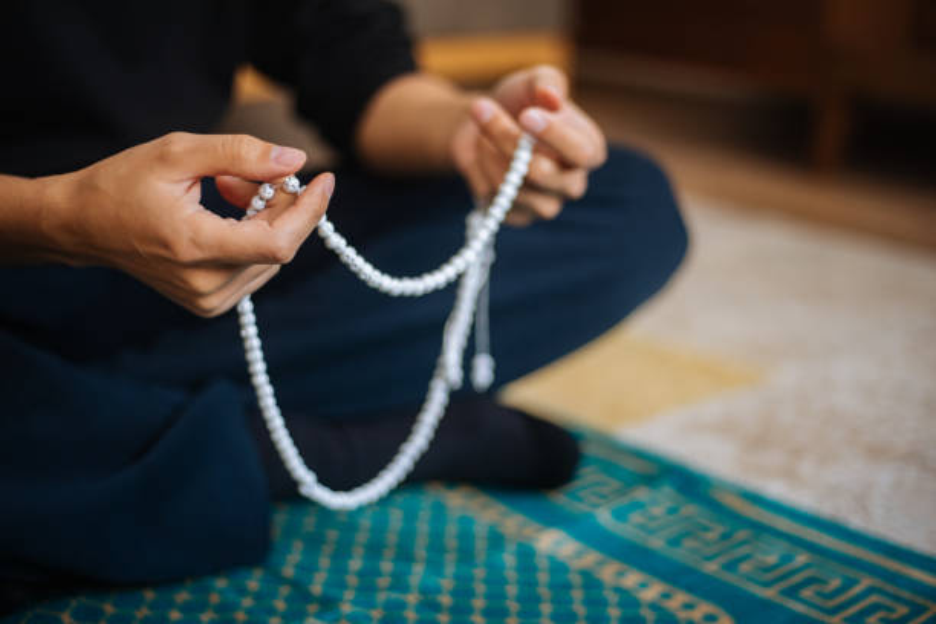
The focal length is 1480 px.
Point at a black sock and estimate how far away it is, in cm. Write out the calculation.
Position in the image: (450, 453)
Opposite edges: (260, 450), (578, 450)
Size in the image = 578 - 260 = 318 px
True size ≈ 20.7 cm
Distance from the camera = focal length * true size / size in the image = 1480 * 20.7 / 318 = 96.3 cm
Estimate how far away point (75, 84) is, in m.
0.887
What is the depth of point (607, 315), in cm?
100.7
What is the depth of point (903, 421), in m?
1.093
